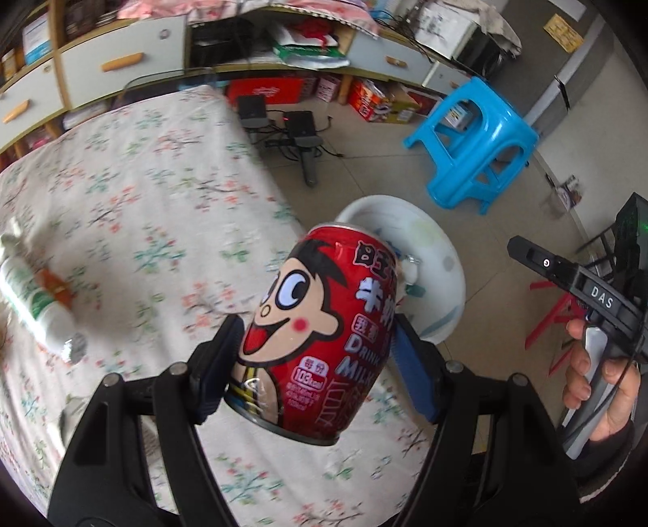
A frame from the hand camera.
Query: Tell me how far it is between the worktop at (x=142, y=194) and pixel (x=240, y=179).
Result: 103 millimetres
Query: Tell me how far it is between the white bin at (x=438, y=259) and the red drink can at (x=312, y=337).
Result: 295 millimetres
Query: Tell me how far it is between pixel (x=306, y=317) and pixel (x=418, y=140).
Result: 1030 millimetres
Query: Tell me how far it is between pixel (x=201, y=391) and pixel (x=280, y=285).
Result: 50 millimetres
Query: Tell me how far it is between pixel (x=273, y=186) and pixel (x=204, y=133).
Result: 115 millimetres
